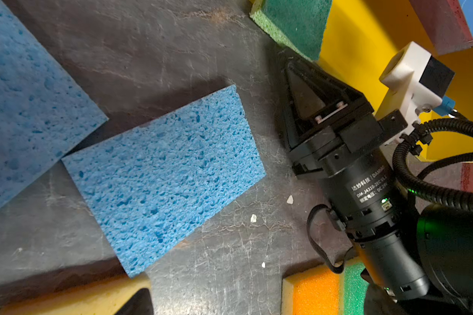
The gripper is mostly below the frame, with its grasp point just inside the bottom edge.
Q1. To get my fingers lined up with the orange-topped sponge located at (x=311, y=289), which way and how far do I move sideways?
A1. It comes to 5.3 centimeters right.

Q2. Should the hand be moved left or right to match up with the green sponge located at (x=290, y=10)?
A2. Right.

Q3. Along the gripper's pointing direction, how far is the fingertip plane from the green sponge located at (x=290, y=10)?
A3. That'd be 18.7 centimeters.

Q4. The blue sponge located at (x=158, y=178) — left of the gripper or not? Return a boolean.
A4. True

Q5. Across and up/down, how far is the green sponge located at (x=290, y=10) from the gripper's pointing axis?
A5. It's 3.0 centimeters right and 9.1 centimeters up in the gripper's frame.

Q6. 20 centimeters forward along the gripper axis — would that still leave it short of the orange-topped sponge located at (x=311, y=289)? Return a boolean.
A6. False

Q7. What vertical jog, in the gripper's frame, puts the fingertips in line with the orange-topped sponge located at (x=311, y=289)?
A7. Move 13.6 centimeters down.

